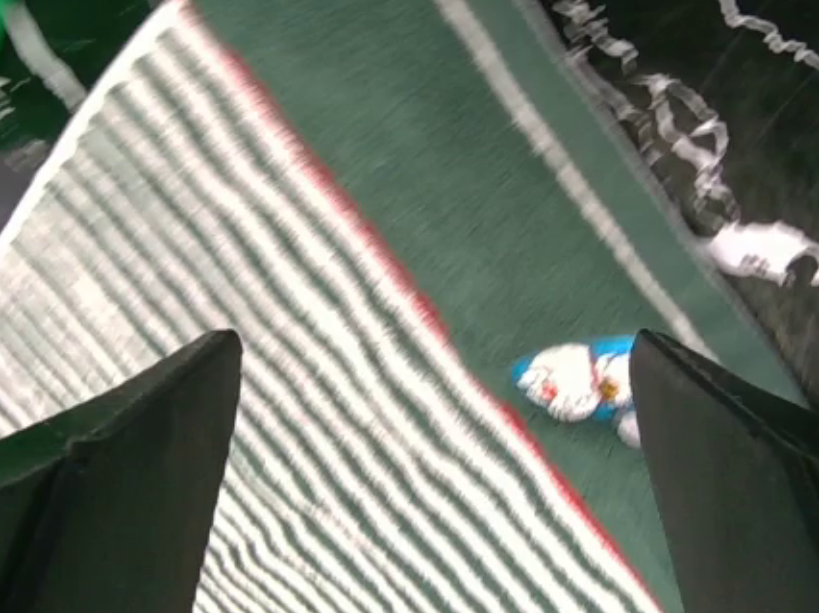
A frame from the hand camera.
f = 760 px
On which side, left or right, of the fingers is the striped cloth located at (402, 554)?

left

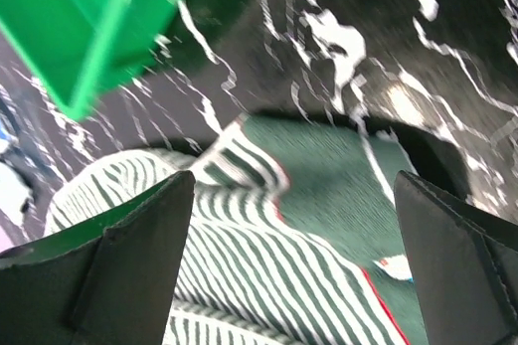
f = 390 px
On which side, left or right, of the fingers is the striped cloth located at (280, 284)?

left

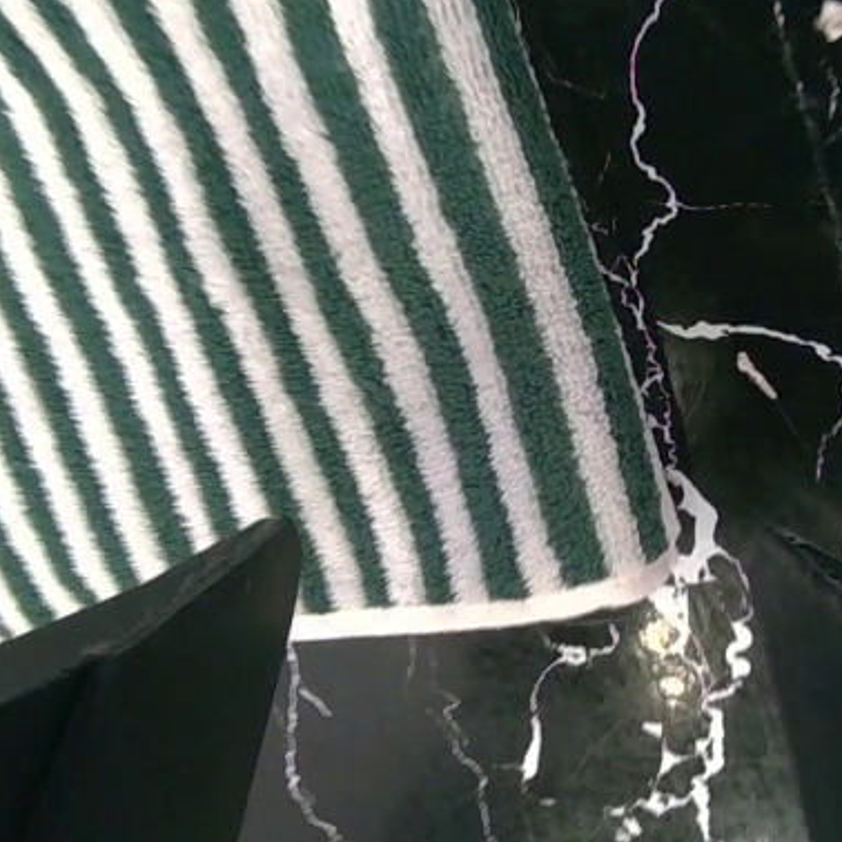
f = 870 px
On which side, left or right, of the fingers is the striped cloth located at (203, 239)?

left

